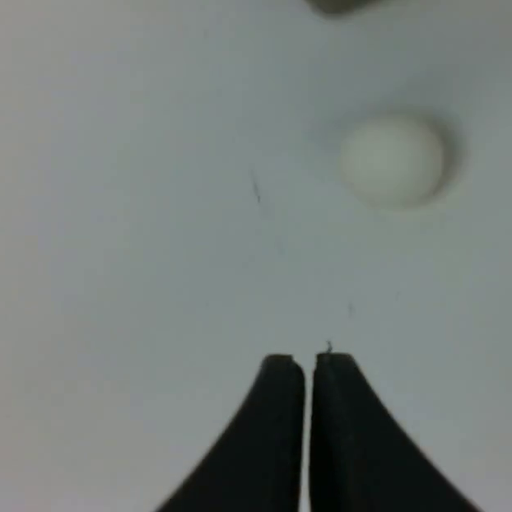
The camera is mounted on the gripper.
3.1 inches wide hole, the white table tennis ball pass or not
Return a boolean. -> true
